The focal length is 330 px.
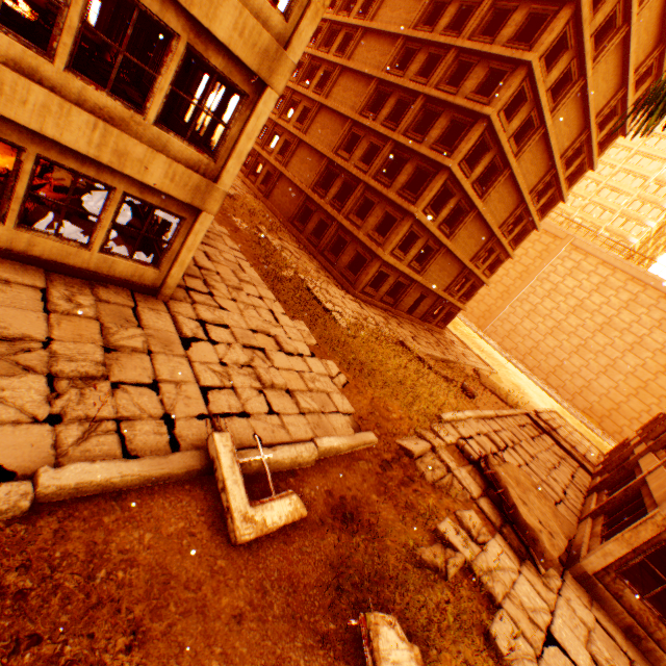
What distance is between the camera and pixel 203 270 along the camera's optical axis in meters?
11.9

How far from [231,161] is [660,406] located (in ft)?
179

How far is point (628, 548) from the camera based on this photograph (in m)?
8.39

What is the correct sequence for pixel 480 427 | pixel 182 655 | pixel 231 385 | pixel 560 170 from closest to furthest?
1. pixel 182 655
2. pixel 231 385
3. pixel 480 427
4. pixel 560 170

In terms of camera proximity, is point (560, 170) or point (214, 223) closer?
point (214, 223)

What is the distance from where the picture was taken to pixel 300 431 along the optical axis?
7965 millimetres

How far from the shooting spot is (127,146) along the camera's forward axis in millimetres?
6367

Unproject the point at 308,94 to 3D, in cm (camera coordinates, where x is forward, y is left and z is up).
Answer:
(2859, 210, 2051)

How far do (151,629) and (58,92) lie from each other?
7.95 m

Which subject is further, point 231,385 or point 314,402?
point 314,402

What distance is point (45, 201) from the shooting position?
777 centimetres

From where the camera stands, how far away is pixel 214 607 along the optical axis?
4.27 metres

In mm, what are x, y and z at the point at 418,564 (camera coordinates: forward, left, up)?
(6344, -1635, -4411)

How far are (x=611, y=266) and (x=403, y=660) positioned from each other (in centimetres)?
5676

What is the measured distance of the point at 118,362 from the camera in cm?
634

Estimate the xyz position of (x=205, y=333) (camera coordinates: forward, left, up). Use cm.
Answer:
(890, 341, -1)

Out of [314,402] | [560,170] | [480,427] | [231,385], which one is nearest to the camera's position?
[231,385]

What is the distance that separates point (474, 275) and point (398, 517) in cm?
2644

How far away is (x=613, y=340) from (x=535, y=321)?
31.0 ft

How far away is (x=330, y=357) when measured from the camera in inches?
499

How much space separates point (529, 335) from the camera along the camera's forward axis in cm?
5034

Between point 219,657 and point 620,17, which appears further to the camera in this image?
point 620,17

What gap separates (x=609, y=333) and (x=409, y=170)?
134 feet
